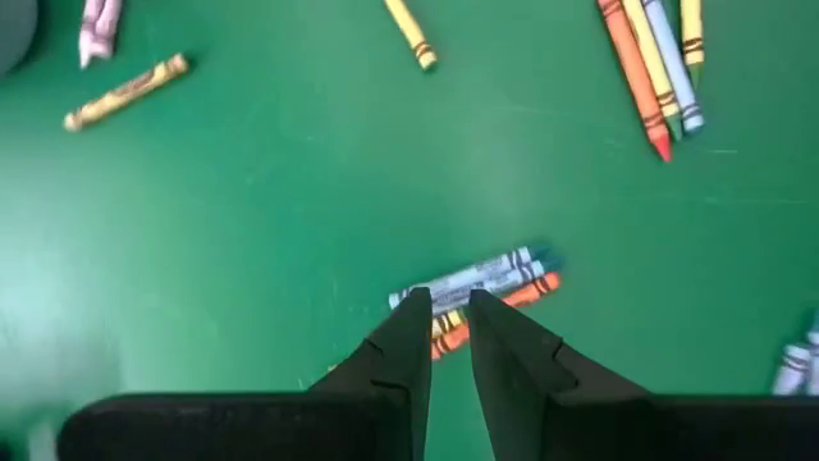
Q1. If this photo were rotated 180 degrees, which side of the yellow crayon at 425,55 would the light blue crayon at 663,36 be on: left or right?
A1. Left

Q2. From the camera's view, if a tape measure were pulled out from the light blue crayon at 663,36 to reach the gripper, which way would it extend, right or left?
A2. Left

